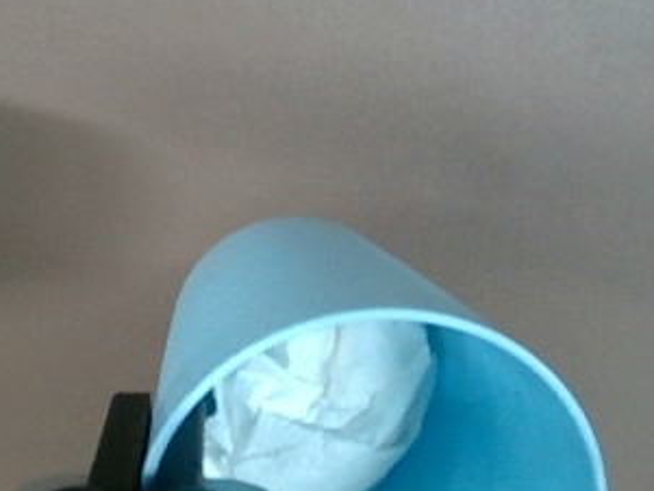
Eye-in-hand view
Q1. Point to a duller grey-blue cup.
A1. (429, 376)

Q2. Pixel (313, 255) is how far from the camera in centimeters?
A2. 20.0 centimetres

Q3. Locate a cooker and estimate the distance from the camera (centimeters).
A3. not in frame

